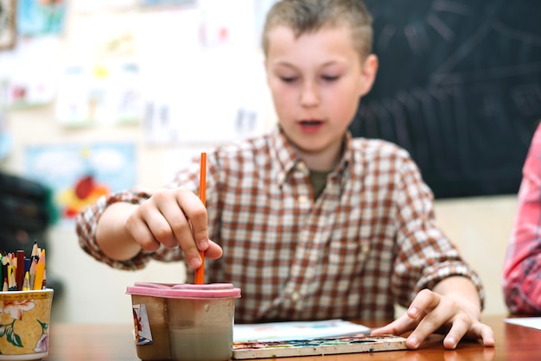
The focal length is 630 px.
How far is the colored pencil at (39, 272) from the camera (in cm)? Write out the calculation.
Opposite edges: (44, 249), (37, 290)
Real size parallel to the image plane ~ 4.0 cm
Apparent size = sqrt((44 - 37)**2 + (290 - 249)**2) = 42 px
Depth = focal length * real size / apparent size = 630 * 4.0 / 42 = 60.0 cm
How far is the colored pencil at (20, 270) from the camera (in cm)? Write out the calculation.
Opposite edges: (20, 250), (19, 290)
Real size parallel to the image plane ~ 3.9 cm
Apparent size = sqrt((20 - 19)**2 + (290 - 250)**2) = 40 px
Depth = focal length * real size / apparent size = 630 * 3.9 / 40 = 61.4 cm
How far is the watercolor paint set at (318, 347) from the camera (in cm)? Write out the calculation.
Opposite edges: (232, 351), (405, 341)
Real size parallel to the image plane ~ 17.9 cm
Apparent size = sqrt((405 - 232)**2 + (351 - 341)**2) = 173 px
Depth = focal length * real size / apparent size = 630 * 17.9 / 173 = 65.2 cm
